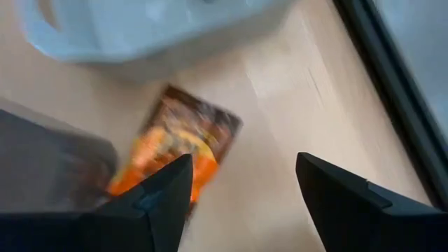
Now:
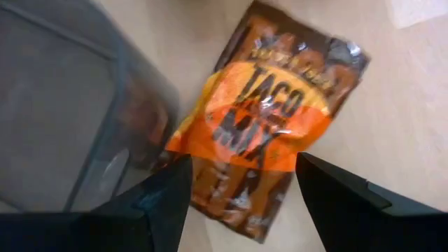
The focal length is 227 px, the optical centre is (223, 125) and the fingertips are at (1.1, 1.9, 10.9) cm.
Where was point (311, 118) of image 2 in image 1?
[206, 165]
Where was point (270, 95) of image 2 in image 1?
[179, 151]
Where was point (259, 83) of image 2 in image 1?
[169, 143]
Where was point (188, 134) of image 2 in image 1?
[123, 180]
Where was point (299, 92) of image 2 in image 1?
[195, 147]
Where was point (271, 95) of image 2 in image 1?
[180, 151]
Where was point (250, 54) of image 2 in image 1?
[164, 123]
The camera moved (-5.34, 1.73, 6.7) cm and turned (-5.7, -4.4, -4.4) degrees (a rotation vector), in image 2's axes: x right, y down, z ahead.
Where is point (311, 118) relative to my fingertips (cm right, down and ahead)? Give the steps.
In image 1: (206, 165)
Lens distortion: small
Without the rotation = (206, 165) rotated by (5.7, 4.4, 4.4) degrees = (221, 141)
Disparity in x = 221 - 311 = -90 px
Pixels from centre = 221 - 223 = -2 px
Depth = (focal length * move right - pixels from centre * move ahead) / disparity = (227 * (-5.34) - (-2) * 6.7) / (-90) = (-1212.18 - (-13.4)) / (-90) = -1198.78 / (-90) = 13.3 cm
Right of the camera = (x - centre x) * depth / focal length = (311 - 223) * 13.3 / 227 = 5.2 cm
Down from the camera = (y - centre y) * depth / focal length = (118 - 125) * 13.3 / 227 = -0.4 cm
From the fingertips = (right, down, depth) - fingertips = (5.2, -0.4, 13.3) - (1.1, 1.9, 10.9) = (4.1, -2.3, 2.4) cm
Would closing now pinch that exact spot? no
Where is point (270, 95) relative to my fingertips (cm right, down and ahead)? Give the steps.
In image 1: (179, 151)
Lens distortion: small
Without the rotation = (179, 151) rotated by (5.7, 4.4, 4.4) degrees = (196, 125)
Disparity in x = 196 - 270 = -74 px
Pixels from centre = 196 - 223 = -27 px
Depth = (focal length * move right - pixels from centre * move ahead) / disparity = (227 * (-5.34) - (-27) * 6.7) / (-74) = (-1212.18 - (-180.9)) / (-74) = -1031.28 / (-74) = 13.9 cm
Right of the camera = (x - centre x) * depth / focal length = (270 - 223) * 13.9 / 227 = 2.9 cm
Down from the camera = (y - centre y) * depth / focal length = (95 - 125) * 13.9 / 227 = -1.8 cm
From the fingertips = (right, down, depth) - fingertips = (2.9, -1.8, 13.9) - (1.1, 1.9, 10.9) = (1.8, -3.7, 3.0) cm
Would closing now pinch that exact spot? no
